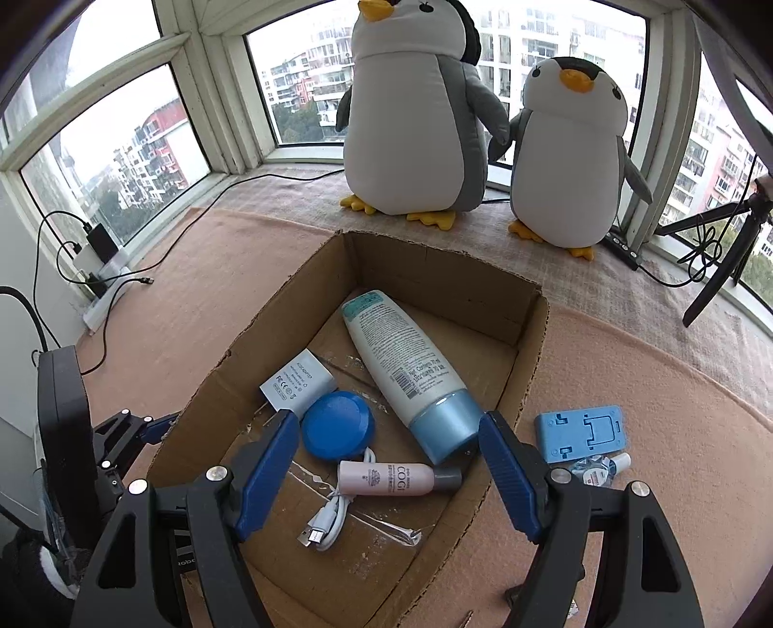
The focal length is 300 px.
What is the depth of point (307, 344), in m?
0.238
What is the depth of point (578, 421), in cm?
17.5
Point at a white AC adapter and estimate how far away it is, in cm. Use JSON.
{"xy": [296, 381], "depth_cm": 19.6}
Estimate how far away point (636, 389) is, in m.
0.183
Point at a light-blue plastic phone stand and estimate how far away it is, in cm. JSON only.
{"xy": [581, 432], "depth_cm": 16.9}
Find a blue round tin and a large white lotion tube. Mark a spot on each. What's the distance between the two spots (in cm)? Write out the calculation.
Blue round tin: pixel (338, 424), depth ≈ 18.0 cm
Large white lotion tube: pixel (401, 367), depth ≈ 18.3 cm
Offset in the image plane ≈ 5.4 cm
Depth offset = 18.3 − 18.0 = 0.3 cm
Distance = √(offset in the image plane² + depth offset²) = √(5.4² + 0.3²) = 5.4 cm
